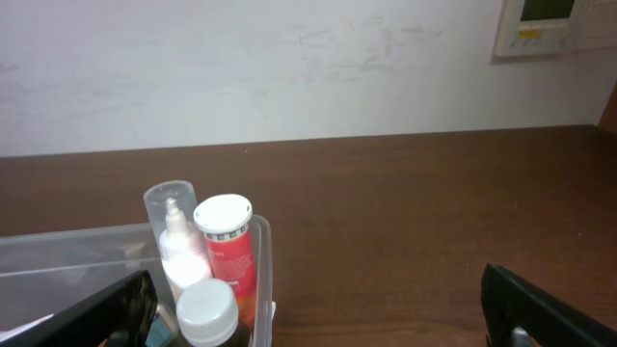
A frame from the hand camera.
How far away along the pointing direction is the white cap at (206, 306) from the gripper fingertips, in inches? Roughly 1.7 in.
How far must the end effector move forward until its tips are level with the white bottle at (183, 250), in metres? Still 0.087 m.
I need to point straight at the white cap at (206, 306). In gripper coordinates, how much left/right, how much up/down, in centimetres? To line the gripper up with the white cap at (206, 306) in its own frame, it should move 5.0 cm to the left and 5.7 cm down.
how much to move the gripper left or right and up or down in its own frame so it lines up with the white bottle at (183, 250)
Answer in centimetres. It's 7.8 cm to the left and 5.6 cm down.
